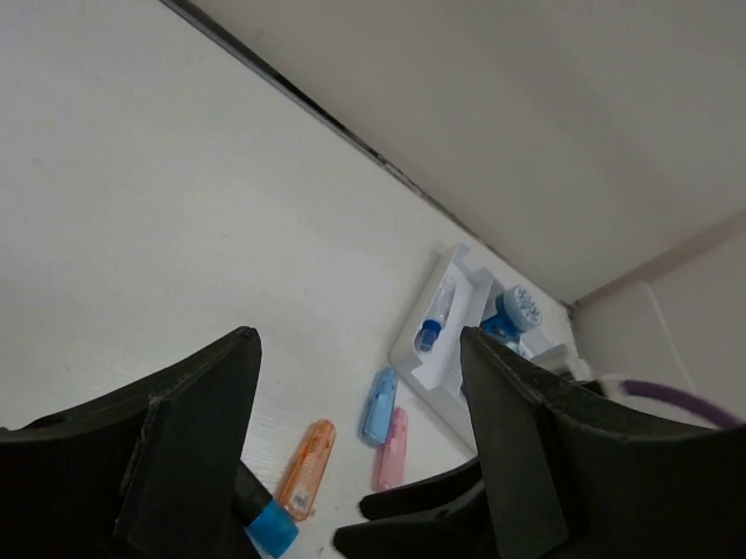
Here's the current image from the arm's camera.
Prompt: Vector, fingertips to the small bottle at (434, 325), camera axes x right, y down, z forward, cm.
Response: (7.4, 3.0, 39.2)

